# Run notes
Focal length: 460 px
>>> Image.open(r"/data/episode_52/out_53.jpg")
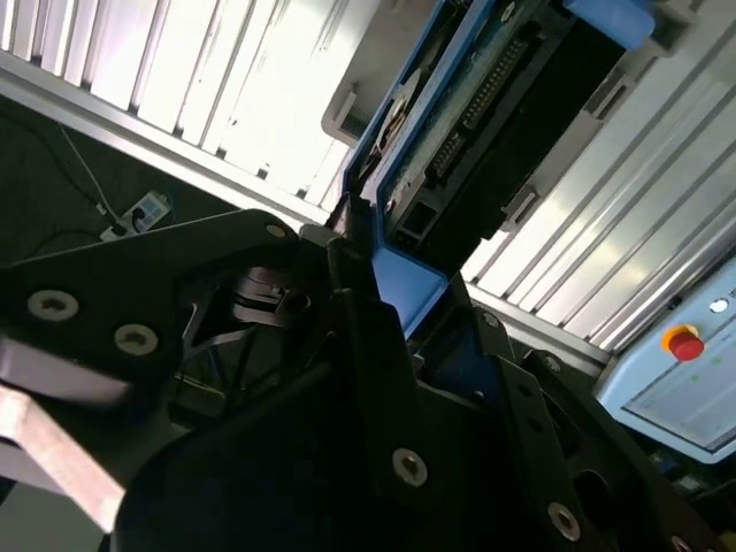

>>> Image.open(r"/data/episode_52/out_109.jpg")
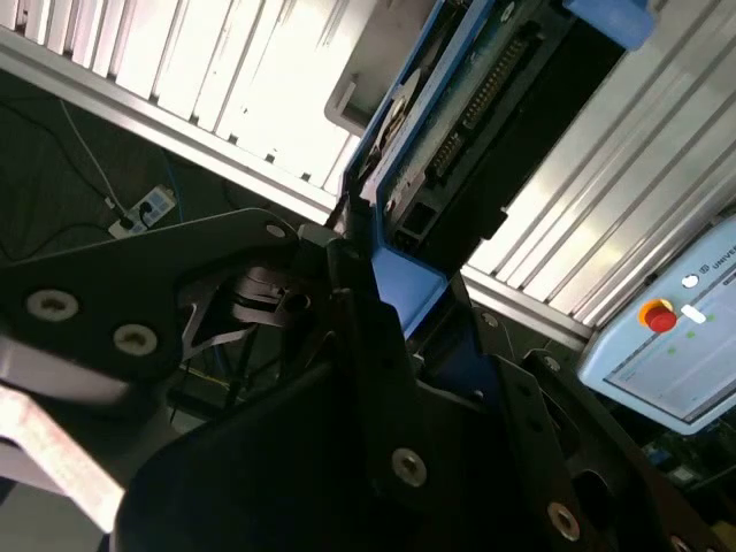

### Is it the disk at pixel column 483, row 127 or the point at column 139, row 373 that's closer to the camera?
the point at column 139, row 373

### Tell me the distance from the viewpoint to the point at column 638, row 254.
Somewhere near 0.514 m.

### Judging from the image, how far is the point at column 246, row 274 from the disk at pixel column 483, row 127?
About 0.063 m apart.

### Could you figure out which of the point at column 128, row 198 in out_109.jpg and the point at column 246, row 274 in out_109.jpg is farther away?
The point at column 128, row 198 in out_109.jpg lies farther out.

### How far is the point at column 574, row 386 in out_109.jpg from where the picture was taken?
0.112 m from the camera.

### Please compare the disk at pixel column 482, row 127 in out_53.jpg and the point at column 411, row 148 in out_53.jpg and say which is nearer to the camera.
The disk at pixel column 482, row 127 in out_53.jpg is closer.

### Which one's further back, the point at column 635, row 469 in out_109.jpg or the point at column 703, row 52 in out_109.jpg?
The point at column 703, row 52 in out_109.jpg.

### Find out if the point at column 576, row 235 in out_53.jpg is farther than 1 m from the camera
no

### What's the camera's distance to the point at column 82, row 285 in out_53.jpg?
I'd estimate 0.069 m.

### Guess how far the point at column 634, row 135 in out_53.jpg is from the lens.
Roughly 0.401 m.

